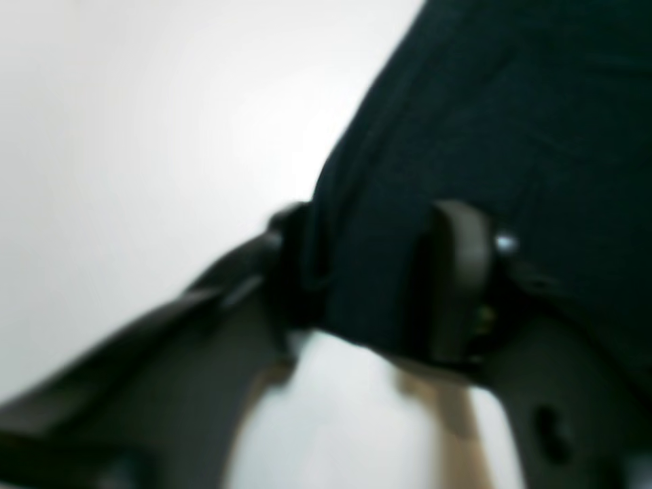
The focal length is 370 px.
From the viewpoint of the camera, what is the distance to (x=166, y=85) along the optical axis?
5.46 inches

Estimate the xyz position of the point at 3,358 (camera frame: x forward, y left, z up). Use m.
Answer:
(0.112, 0.088, -0.031)

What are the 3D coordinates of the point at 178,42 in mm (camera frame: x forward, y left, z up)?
(145, 54, 75)

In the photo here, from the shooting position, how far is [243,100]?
136 mm

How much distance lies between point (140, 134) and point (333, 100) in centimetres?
6.6

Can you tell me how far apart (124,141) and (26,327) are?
0.205 feet

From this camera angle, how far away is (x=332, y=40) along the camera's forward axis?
5.61 inches

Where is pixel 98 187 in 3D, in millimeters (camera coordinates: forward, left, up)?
(127, 71, 18)

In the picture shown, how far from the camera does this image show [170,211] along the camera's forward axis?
0.123 meters

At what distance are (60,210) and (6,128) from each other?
0.039 m

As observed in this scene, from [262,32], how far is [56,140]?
80 millimetres

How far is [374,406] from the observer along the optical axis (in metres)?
0.111

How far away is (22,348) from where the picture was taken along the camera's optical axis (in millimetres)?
113

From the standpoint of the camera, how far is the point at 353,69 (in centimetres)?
13.9

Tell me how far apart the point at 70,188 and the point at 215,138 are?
0.047m

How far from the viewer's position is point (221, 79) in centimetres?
13.8

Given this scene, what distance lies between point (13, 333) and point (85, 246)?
30mm

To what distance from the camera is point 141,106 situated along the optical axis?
0.136 m
